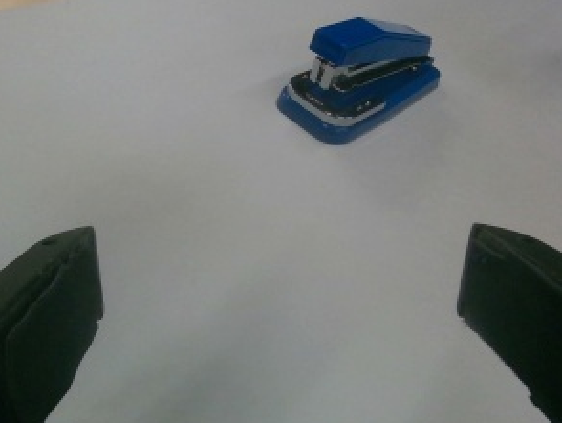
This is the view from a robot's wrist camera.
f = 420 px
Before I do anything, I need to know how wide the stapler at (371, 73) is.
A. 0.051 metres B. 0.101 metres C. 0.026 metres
B.
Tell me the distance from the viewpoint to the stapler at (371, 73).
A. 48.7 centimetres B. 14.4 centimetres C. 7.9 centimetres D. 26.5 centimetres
D.
